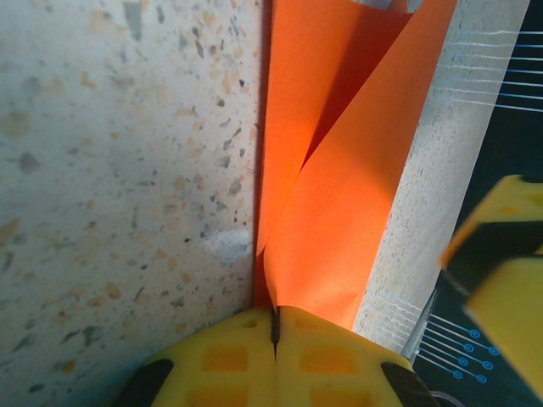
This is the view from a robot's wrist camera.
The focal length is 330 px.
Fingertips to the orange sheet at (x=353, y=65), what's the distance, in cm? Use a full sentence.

The distance from the fingertips to the orange sheet at (x=353, y=65) is 7.5 centimetres.

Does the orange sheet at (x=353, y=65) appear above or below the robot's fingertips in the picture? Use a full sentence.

The orange sheet at (x=353, y=65) appears above the robot's fingertips in the picture.

